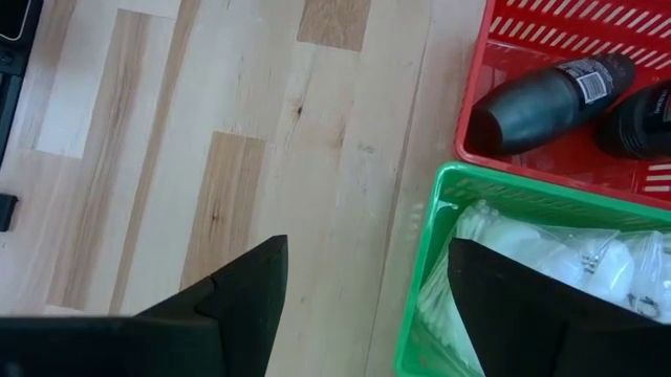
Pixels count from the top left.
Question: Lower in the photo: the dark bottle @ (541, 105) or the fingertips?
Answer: the fingertips

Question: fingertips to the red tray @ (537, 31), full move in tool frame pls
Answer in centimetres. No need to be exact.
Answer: 12 cm right, 7 cm up and 14 cm forward

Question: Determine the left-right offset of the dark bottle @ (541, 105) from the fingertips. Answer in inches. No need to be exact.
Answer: 4 in right

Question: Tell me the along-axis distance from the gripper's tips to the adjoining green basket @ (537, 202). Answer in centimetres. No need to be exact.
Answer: approximately 8 cm

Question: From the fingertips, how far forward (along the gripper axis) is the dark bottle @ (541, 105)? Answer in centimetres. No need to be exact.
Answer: approximately 10 cm

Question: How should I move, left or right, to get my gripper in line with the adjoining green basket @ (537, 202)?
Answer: right

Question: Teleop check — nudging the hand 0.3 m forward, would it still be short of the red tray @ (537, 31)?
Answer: no

